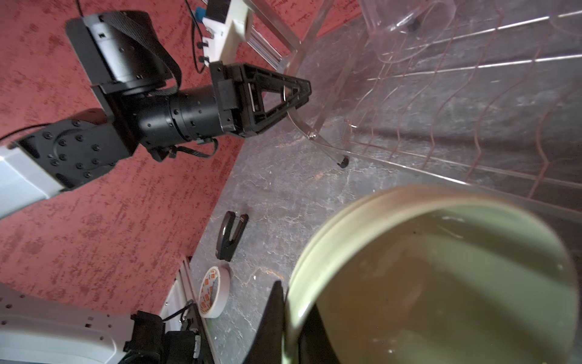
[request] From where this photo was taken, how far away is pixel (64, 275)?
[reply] 54 centimeters
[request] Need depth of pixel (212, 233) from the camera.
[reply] 60 centimeters
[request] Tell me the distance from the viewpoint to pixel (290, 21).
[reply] 59 centimeters
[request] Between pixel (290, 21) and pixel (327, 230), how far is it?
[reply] 67 centimeters
